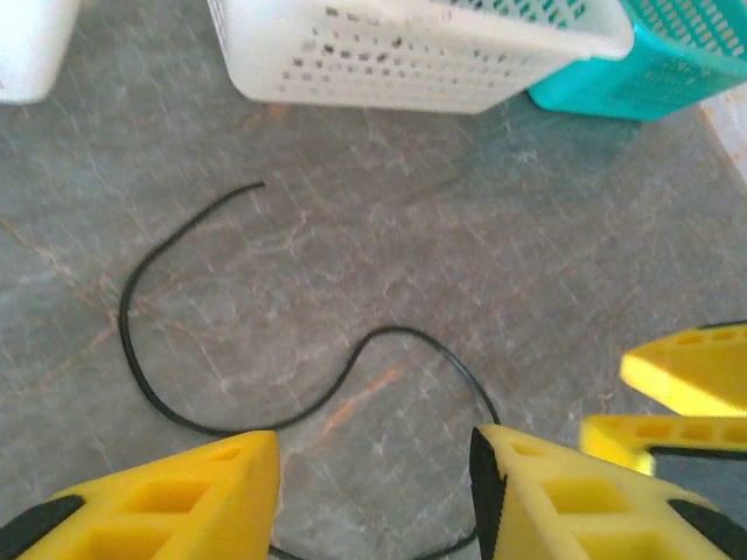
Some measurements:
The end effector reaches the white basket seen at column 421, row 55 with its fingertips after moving 2.4 cm to the right, 7.4 cm up and 19.4 cm forward.
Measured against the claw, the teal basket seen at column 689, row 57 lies right.
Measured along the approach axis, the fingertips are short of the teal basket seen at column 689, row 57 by 28.4 cm.
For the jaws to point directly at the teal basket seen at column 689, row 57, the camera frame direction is up.
